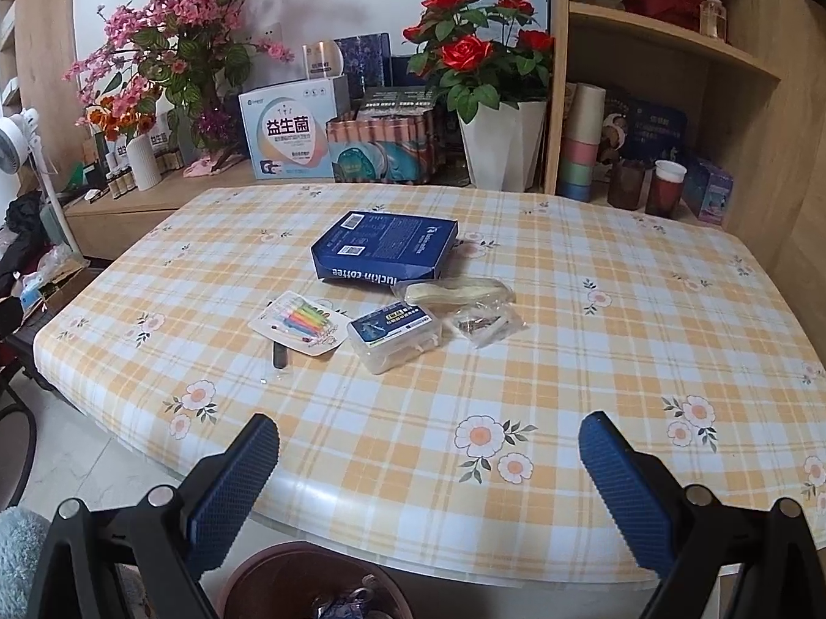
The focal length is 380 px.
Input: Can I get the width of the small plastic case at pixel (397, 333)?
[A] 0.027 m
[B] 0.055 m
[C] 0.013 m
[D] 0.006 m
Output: B
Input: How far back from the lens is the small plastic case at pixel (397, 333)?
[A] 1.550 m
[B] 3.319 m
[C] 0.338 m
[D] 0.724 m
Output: C
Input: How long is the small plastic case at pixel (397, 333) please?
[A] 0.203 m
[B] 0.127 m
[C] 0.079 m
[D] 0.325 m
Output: C
